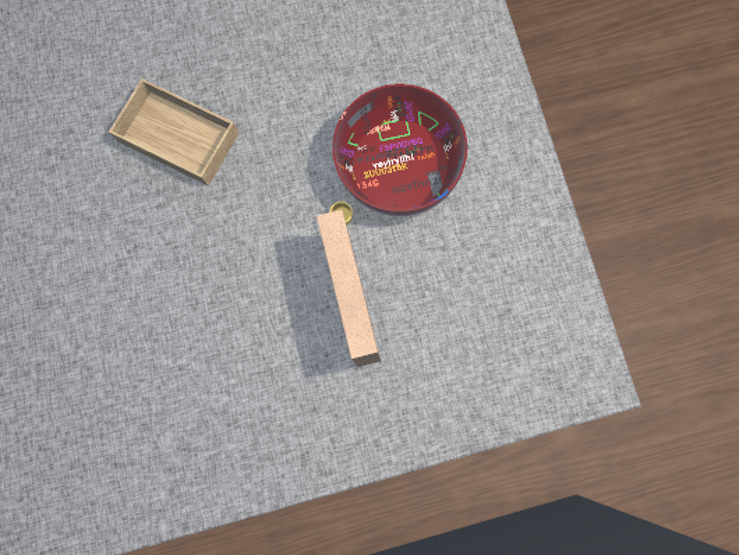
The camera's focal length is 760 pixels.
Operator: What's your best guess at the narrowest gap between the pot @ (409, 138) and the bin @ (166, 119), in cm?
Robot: 14
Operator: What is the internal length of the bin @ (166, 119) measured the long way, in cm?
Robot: 13
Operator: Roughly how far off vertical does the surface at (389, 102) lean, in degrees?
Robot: 15
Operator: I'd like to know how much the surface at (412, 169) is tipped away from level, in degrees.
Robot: 0
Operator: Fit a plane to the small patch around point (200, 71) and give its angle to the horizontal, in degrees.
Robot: 0
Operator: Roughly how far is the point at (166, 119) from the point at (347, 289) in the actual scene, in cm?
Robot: 39
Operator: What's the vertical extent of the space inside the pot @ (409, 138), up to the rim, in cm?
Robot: 7
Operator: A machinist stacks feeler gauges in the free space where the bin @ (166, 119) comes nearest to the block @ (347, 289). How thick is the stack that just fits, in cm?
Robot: 18
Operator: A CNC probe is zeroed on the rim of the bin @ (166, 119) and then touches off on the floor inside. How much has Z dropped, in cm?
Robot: 3
